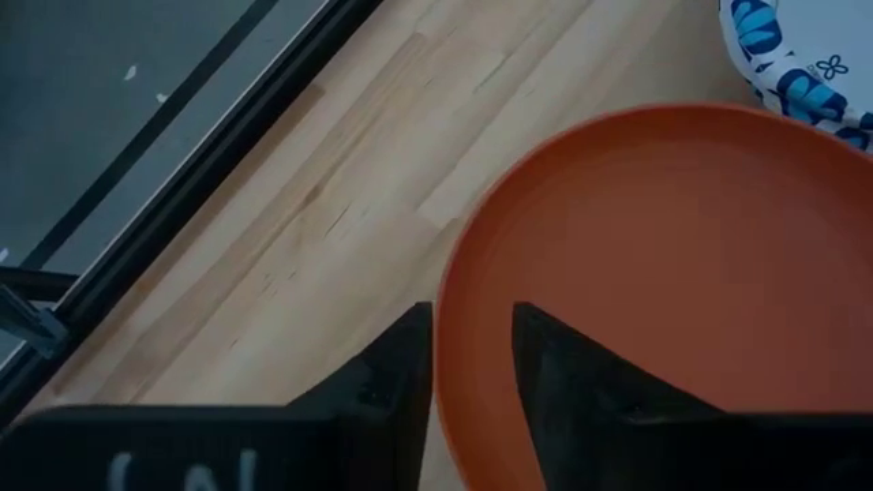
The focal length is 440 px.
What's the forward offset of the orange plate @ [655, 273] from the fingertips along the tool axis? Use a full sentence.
The approach depth from the fingertips to the orange plate @ [655, 273] is about 8.4 centimetres.
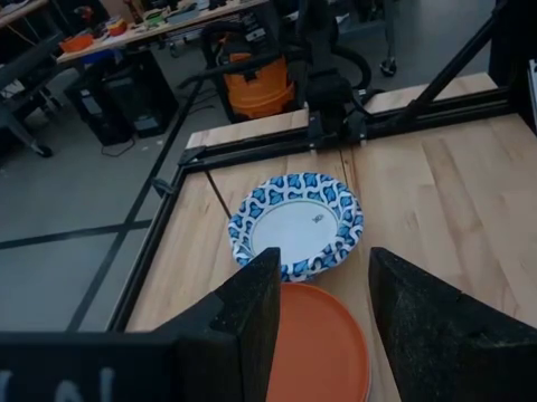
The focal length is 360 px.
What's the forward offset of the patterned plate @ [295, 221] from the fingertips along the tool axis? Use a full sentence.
The approach depth from the fingertips to the patterned plate @ [295, 221] is about 41.4 centimetres.
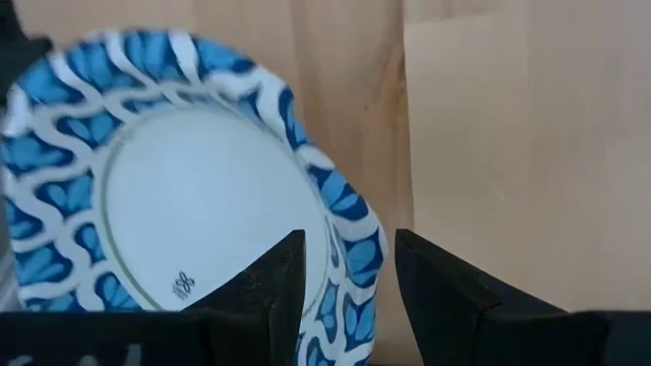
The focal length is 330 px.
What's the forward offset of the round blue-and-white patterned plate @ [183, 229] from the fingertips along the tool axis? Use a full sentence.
The approach depth from the fingertips to the round blue-and-white patterned plate @ [183, 229] is about 6.1 centimetres.
